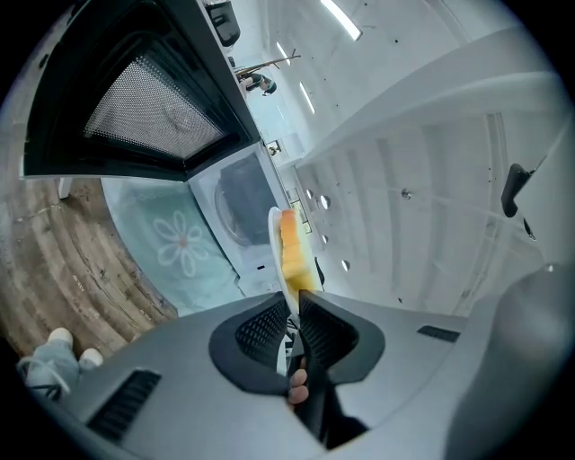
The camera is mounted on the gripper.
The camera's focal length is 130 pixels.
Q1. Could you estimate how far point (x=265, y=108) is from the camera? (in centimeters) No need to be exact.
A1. Close to 384 cm.

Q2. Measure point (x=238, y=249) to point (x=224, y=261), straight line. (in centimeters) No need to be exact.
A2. 6 cm

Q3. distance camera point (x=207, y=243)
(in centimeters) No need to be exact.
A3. Somewhere near 34 cm.

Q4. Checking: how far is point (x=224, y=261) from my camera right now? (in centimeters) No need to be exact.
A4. It's 39 cm away.

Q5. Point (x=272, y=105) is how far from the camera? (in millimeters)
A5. Point (x=272, y=105) sits about 3832 mm away.

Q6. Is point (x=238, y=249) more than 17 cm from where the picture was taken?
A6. Yes.

